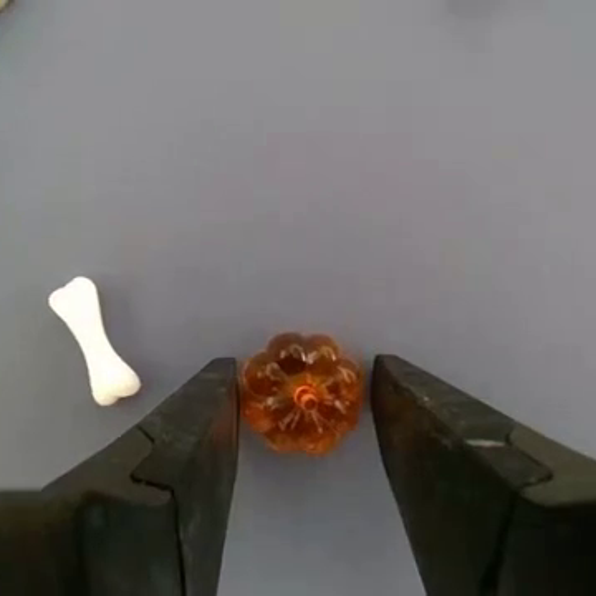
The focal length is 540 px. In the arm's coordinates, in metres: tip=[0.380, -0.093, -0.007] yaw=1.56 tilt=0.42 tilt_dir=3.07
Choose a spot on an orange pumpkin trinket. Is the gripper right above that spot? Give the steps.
Orange pumpkin trinket: pixel (300, 394)
Going straight down, the gripper lands at: (301, 387)
Gap right in the picture ≈ -0.001 m
Gap up in the picture ≈ -0.001 m
Picture right, in the arm's axes = (cos(yaw), sin(yaw)) = (cos(1.56), sin(1.56)) = (0.011, 1.000)
Picture up, in the arm's axes = (-sin(yaw), cos(yaw)) = (-1.000, 0.011)
Move = gap right × picture right + gap up × picture up = -0.001 × (0.011, 1.000) + (-0.001) × (-1.000, 0.011) = (0.001, -0.001) m
Target = tip + move = (0.380, -0.093) + (0.001, -0.001) = (0.381, -0.094) m
Distance to move = √(0.001² + (-0.001)²) = 0.001 m
Lined up (within 0.02 m)? 0.001 < 0.02, so yes
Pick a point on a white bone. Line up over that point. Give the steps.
White bone: pixel (91, 360)
Going straight down, the gripper lands at: (301, 387)
Gap right in the picture ≈ -0.041 m
Gap up in the picture ≈ 0.006 m
Picture right, in the arm's axes = (cos(yaw), sin(yaw)) = (cos(1.56), sin(1.56)) = (0.011, 1.000)
Picture up, in the arm's axes = (-sin(yaw), cos(yaw)) = (-1.000, 0.011)
Move = gap right × picture right + gap up × picture up = -0.041 × (0.011, 1.000) + 0.006 × (-1.000, 0.011) = (-0.006, -0.041) m
Target = tip + move = (0.380, -0.093) + (-0.006, -0.041) = (0.374, -0.134) m
Distance to move = √((-0.006)² + (-0.041)²) = 0.041 m
Lined up to begin with (within 0.02 m)? 0.041 ≥ 0.02, so no
